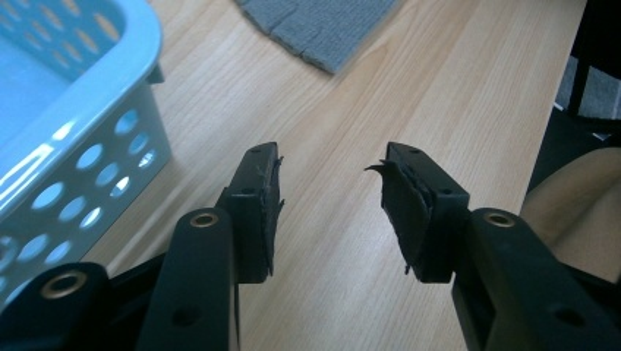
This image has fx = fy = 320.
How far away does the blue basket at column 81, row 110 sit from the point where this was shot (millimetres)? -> 71 millimetres.
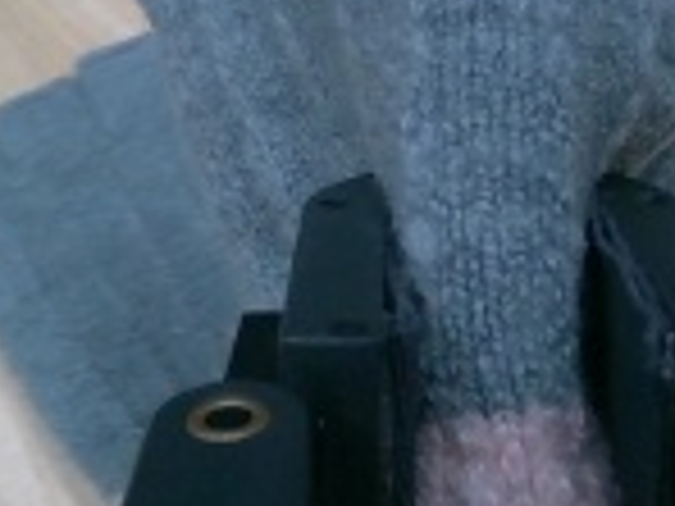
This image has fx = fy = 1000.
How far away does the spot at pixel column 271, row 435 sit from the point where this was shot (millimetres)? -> 68 millimetres.
